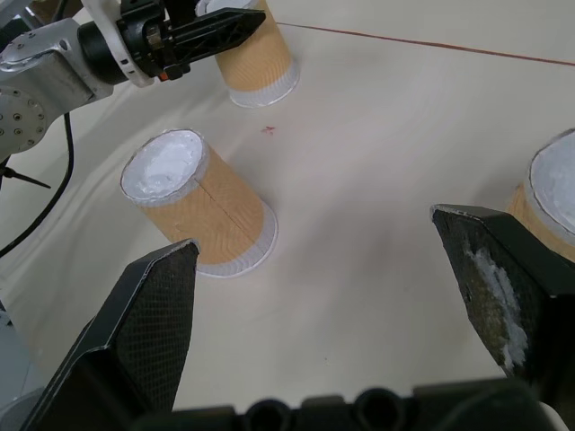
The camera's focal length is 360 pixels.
Which lies at a shorter distance from the camera: the surface at column 481, row 285 or the surface at column 119, row 77?
Answer: The surface at column 481, row 285
How far does the camera sit from the surface at column 270, row 198 (inches)?
Answer: 10.1 in
Say the depth of the surface at column 64, row 83. Report lengths in inches.
Answer: 10.3 in
What distance is there between the surface at column 64, row 83 and the surface at column 119, row 77 (inches)?
Answer: 1.6 in
Who's closer to the camera, the surface at column 532, row 292 or the surface at column 14, row 139?
Answer: The surface at column 532, row 292
What's the camera's distance to the surface at column 305, row 337 (inches)?
Answer: 7.8 in
